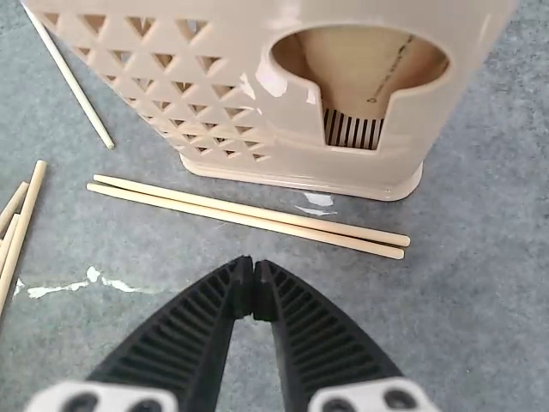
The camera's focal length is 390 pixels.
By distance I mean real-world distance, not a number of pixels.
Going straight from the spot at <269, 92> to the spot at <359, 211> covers 10.6 cm.
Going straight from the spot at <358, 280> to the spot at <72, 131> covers 21.0 cm.
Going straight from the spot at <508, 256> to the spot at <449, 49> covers 14.0 cm.
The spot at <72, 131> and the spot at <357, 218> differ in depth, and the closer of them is the spot at <357, 218>.
